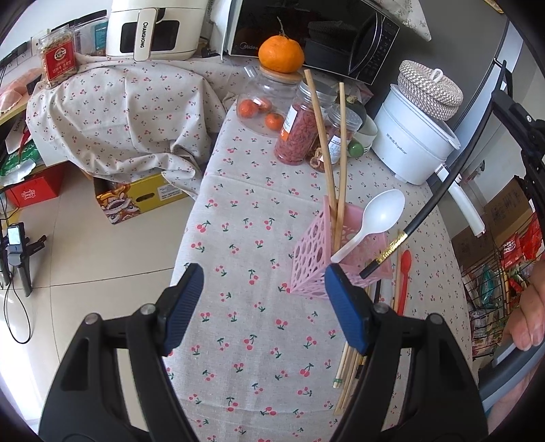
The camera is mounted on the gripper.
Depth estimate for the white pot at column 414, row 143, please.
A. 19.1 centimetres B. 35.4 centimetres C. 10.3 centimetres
B. 35.4 centimetres
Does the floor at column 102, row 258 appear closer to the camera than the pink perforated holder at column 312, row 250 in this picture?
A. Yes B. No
B. No
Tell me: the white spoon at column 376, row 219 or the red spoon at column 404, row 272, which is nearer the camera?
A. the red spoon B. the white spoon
B. the white spoon
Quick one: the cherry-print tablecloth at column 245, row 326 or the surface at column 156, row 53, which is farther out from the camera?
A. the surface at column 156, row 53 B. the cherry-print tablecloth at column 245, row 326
A. the surface at column 156, row 53
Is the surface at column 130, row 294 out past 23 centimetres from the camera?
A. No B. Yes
B. Yes
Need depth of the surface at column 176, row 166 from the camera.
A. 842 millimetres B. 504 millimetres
B. 504 millimetres
